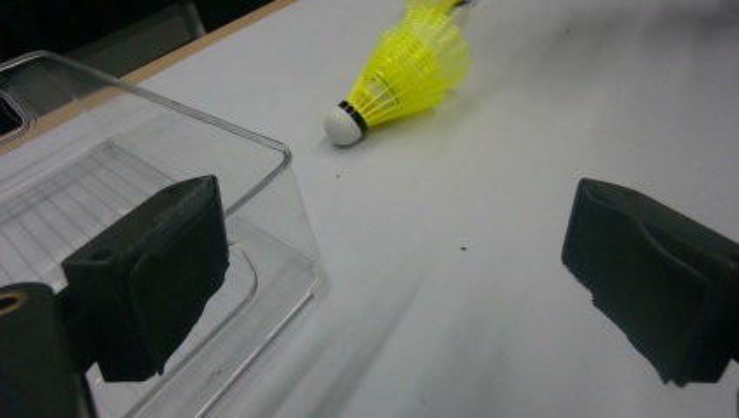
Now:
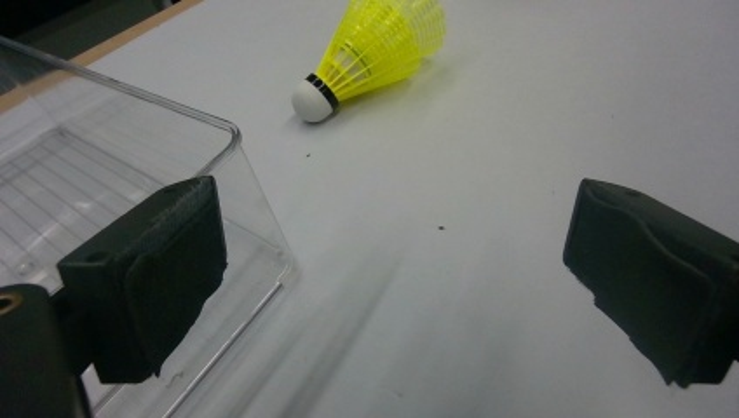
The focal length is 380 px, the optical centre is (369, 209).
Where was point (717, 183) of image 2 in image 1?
[730, 217]
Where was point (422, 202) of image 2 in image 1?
[445, 224]
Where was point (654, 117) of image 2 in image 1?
[669, 152]
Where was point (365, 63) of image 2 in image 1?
[394, 92]
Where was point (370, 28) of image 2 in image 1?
[400, 61]
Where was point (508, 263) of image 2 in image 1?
[526, 284]
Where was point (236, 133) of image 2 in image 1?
[287, 154]
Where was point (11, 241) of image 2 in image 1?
[63, 243]
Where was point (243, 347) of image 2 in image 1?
[275, 350]
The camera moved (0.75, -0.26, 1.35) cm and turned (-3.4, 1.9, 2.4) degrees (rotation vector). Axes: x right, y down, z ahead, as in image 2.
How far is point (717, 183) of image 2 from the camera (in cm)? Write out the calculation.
Same point in image 1: (730, 217)
Lens distortion: small
Without the rotation = (730, 217) rotated by (3.4, -1.9, -2.4) degrees = (707, 180)
Parallax in x = 707 - 717 = -10 px
Pixels from centre = 707 - 369 = 338 px
Depth = (focal length * move right - pixels from centre * move ahead) / parallax = (380 * 0.75 - 338 * 1.35) / (-10) = (285 - 456.3) / (-10) = -171.3 / (-10) = 17.1 cm
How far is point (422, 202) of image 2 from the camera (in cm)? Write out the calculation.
Same point in image 1: (445, 224)
Lens distortion: small
Without the rotation = (445, 224) rotated by (3.4, -1.9, -2.4) degrees = (432, 199)
Parallax in x = 432 - 422 = 10 px
Pixels from centre = 432 - 369 = 63 px
Depth = (focal length * move right - pixels from centre * move ahead) / parallax = (380 * 0.75 - 63 * 1.35) / 10 = (285 - 85.05) / 10 = 199.95 / 10 = 20.0 cm
